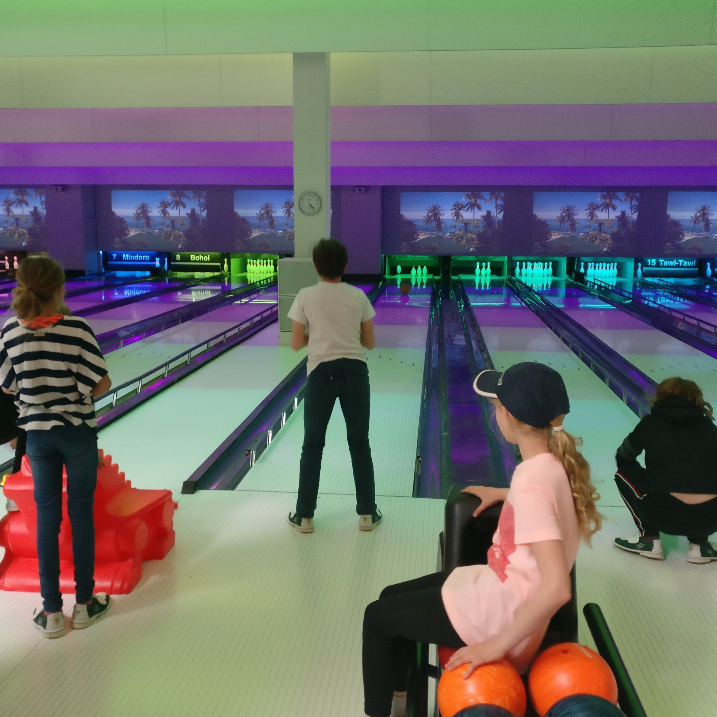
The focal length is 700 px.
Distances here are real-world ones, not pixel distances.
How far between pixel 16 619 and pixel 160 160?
900 cm

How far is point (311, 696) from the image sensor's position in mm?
1840

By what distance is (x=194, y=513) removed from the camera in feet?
9.86

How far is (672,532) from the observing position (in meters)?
2.57

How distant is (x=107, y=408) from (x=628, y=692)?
4023mm

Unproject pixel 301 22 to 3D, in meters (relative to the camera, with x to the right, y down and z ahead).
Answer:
(-0.52, -3.03, 6.26)

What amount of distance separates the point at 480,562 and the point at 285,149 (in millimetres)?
8607

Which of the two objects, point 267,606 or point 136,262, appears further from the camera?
point 136,262

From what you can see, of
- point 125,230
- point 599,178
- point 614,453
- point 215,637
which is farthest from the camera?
point 125,230

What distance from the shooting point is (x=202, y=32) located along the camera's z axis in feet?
20.7

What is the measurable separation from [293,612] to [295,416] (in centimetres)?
257

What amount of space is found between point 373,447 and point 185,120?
6.02m

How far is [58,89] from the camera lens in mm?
7658

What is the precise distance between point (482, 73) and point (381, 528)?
5.87 m

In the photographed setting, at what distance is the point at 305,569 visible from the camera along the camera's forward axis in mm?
2525

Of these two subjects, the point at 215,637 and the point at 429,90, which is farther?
the point at 429,90

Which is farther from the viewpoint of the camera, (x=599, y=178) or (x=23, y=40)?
(x=599, y=178)

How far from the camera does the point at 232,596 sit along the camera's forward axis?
7.65 feet

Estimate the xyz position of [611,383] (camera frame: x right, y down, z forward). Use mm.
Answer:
(2054, 199, 5688)

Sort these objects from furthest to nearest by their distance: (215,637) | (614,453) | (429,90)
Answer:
1. (429,90)
2. (614,453)
3. (215,637)

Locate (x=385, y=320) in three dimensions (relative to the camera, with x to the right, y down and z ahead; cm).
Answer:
(35, -50, 922)

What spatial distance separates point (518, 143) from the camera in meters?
9.54

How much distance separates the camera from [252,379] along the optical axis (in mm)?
5720
